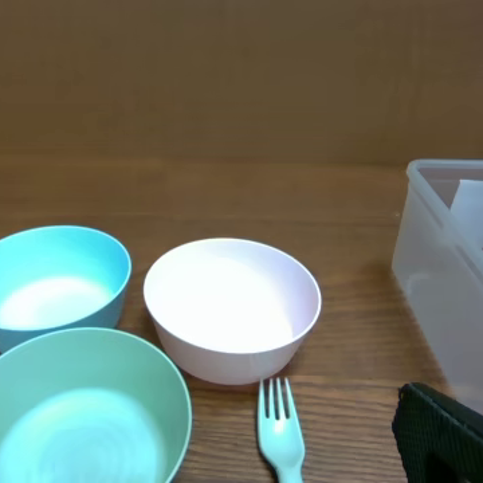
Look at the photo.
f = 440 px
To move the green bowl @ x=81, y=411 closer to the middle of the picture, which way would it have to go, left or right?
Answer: right
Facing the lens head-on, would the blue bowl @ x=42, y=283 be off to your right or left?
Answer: right
